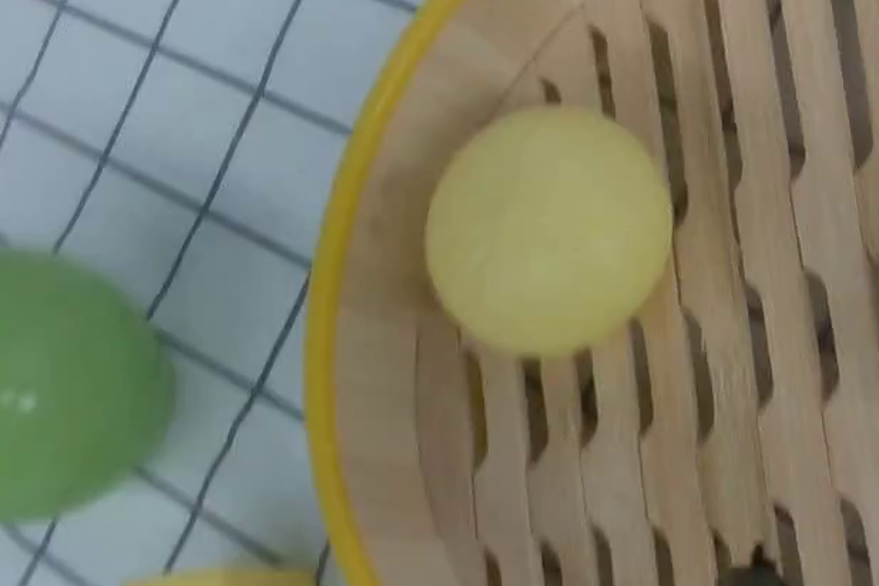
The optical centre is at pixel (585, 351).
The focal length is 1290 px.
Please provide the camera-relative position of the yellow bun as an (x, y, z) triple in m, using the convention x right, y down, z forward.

[-0.007, -0.026, 0.261]

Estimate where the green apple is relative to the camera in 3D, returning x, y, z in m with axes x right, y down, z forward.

[-0.147, 0.010, 0.329]

